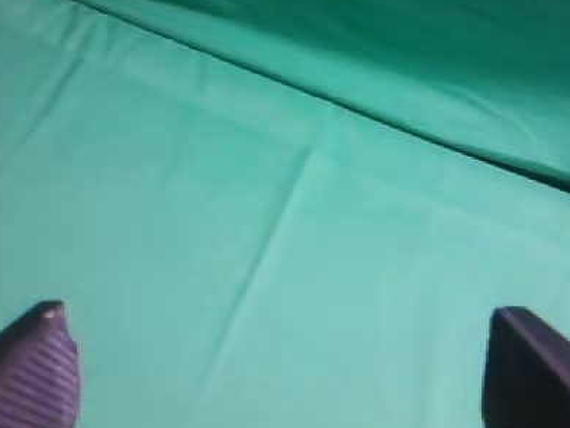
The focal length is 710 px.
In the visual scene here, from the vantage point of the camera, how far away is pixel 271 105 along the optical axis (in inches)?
25.19

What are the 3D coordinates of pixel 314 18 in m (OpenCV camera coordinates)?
(0.025, -0.171, 0.610)

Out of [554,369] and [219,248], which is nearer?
[554,369]

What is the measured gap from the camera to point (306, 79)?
2.125 feet

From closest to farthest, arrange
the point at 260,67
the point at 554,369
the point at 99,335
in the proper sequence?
the point at 554,369 < the point at 99,335 < the point at 260,67

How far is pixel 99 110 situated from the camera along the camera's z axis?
606mm

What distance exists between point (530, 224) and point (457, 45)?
0.535 feet

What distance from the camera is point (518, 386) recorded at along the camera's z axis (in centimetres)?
10.6

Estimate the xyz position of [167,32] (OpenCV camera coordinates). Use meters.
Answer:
(-0.112, -0.172, 0.663)

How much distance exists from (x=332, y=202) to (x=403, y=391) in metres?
0.160

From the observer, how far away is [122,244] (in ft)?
1.802

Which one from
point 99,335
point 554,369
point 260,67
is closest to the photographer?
point 554,369

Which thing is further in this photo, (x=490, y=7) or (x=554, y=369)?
(x=490, y=7)

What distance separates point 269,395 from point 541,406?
42.5 centimetres

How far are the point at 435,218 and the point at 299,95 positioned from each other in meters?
0.167

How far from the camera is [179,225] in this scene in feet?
1.848

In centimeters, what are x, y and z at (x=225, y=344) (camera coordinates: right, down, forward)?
(-4.3, 9.3, 52.3)

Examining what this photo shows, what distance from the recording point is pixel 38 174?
571 mm

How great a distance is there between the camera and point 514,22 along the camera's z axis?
0.529m

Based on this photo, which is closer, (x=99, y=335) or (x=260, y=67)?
(x=99, y=335)

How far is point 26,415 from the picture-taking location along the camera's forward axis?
100 mm

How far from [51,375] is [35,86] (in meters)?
0.555

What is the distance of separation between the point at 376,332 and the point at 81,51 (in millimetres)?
357
